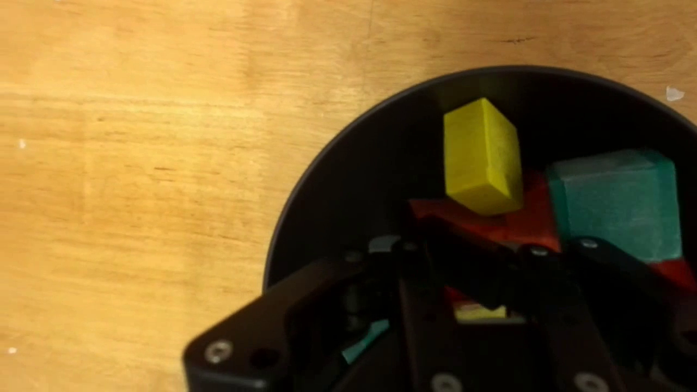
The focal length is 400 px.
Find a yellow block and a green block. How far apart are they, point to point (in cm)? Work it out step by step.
Yellow block: at (480, 142), depth ~ 13.9 cm
Green block: at (613, 189), depth ~ 13.3 cm
Gap in the image plane ~ 4.5 cm
Depth gap = 13.9 - 13.3 = 0.6 cm
Total distance = sqrt(gap in the image plane**2 + depth gap**2) = sqrt(4.5**2 + 0.6**2) = 4.5 cm
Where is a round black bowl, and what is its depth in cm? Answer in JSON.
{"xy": [579, 115], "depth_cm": 14.4}
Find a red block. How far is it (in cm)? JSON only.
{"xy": [526, 226], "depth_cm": 14.2}
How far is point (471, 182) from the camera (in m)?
0.136
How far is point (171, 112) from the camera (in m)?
0.222
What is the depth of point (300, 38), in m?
0.208
